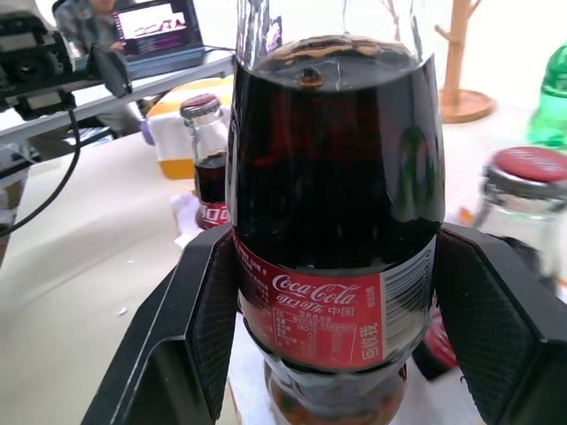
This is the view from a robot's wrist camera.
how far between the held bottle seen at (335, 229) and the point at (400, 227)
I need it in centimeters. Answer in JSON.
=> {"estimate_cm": 1.3}
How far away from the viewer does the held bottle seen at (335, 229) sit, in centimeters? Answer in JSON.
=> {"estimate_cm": 6.4}
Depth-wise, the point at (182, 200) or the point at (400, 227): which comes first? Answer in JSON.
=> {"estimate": "point at (400, 227)"}
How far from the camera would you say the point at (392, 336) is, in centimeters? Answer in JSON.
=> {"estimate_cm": 7.5}
